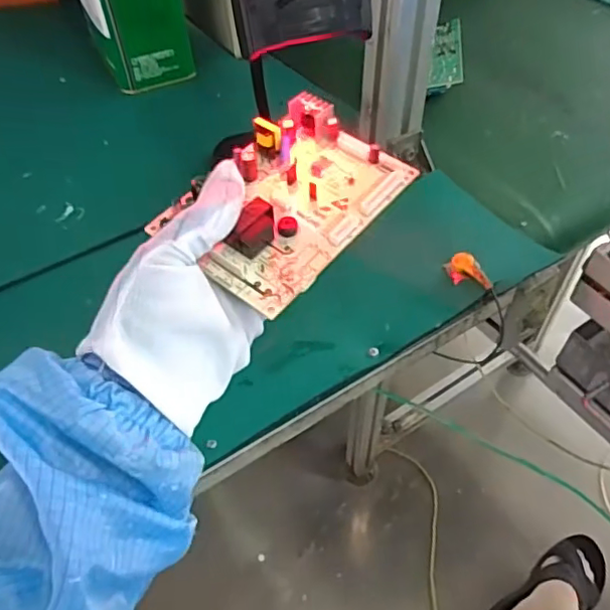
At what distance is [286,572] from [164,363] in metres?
0.868

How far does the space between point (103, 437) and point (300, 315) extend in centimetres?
20.0

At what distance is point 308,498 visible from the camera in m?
1.076

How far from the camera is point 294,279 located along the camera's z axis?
0.315 m

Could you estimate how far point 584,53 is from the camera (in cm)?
63.8

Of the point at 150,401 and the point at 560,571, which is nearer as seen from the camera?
the point at 150,401

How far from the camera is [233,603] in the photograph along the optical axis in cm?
99.0

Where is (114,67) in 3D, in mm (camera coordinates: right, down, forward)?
(-205, -255, 620)

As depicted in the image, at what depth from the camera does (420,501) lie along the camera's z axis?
1068mm

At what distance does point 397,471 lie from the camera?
43.44 inches

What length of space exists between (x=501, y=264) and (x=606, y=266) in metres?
0.074

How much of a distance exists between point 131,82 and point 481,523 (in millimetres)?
935

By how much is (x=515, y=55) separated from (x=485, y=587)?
855mm

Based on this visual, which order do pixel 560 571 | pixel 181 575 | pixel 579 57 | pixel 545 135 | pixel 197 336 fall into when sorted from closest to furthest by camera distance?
pixel 197 336 → pixel 545 135 → pixel 579 57 → pixel 560 571 → pixel 181 575

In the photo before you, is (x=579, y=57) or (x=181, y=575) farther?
(x=181, y=575)

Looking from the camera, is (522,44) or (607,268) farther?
(522,44)

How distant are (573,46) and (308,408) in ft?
1.740

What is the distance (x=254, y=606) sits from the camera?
99.6cm

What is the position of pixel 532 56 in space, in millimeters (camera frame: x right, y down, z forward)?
(248, -269, 627)

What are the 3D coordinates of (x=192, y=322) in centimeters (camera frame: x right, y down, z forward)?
(-5.6, 0.9, 29.0)

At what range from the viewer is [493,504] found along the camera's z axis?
109.1 centimetres

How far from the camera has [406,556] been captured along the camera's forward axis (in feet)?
3.368

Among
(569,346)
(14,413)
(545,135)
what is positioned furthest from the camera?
(545,135)
